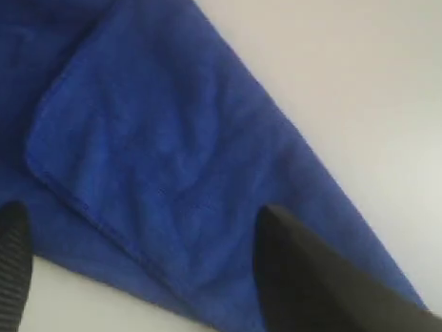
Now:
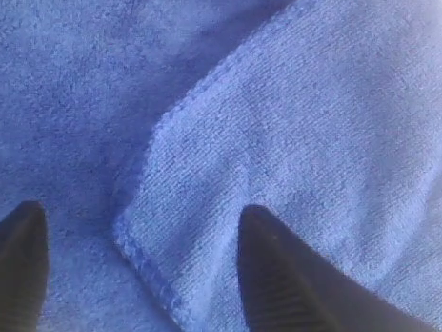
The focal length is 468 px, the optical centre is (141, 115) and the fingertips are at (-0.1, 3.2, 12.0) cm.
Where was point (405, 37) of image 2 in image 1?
[167, 21]
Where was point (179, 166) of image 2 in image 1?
[63, 126]
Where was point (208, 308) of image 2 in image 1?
[99, 201]
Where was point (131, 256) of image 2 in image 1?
[47, 183]
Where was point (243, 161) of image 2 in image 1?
[100, 115]
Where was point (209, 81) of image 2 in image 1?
[65, 76]
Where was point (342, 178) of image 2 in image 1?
[162, 109]
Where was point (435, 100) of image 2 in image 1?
[198, 49]
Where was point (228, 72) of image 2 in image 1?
[77, 67]
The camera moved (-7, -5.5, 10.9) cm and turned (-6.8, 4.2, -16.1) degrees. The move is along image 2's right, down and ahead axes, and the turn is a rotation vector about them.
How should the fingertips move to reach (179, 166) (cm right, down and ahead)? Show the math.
Match in image 1: (63, 126)
Lens distortion: small
Corrected for the turn = (63, 126) rotated by (6.8, -4.2, 16.1) degrees = (35, 43)
Parallax in x = 35 - 179 = -144 px
Pixels from centre = 35 - 141 = -106 px
Depth = (focal length × move right - pixels from centre × move ahead) / parallax = (468 × (-7) - (-106) × 10.9) / (-144) = (-3276 - (-1155.4)) / (-144) = -2120.6 / (-144) = 14.7 cm
Right of the camera = (x - centre x) × depth / focal length = (179 - 141) × 14.7 / 468 = 1.2 cm
Down from the camera = (y - centre y) × depth / focal length = (166 - 115) × 14.7 / 468 = 1.6 cm
From the fingertips = (right, down, depth) - fingertips = (1.2, 1.6, 14.7) - (-0.1, 3.2, 12.0) = (1.3, -1.6, 2.7) cm
Between the fingers? no
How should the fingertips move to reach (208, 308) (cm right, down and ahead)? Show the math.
Match in image 1: (99, 201)
Lens distortion: small
Corrected for the turn = (99, 201) rotated by (6.8, -4.2, 16.1) degrees = (51, 126)
Parallax in y = 126 - 308 = -182 px
Pixels from centre = 126 - 115 = 11 px
Depth = (focal length × move down - pixels from centre × move ahead) / parallax = (468 × (-5.5) - 11 × 10.9) / (-182) = (-2574 - 119.9) / (-182) = -2693.9 / (-182) = 14.8 cm
Right of the camera = (x - centre x) × depth / focal length = (208 - 141) × 14.8 / 468 = 2.1 cm
Down from the camera = (y - centre y) × depth / focal length = (308 - 115) × 14.8 / 468 = 6.1 cm
From the fingertips = (right, down, depth) - fingertips = (2.1, 6.1, 14.8) - (-0.1, 3.2, 12.0) = (2.2, 2.9, 2.8) cm
Between the fingers? no
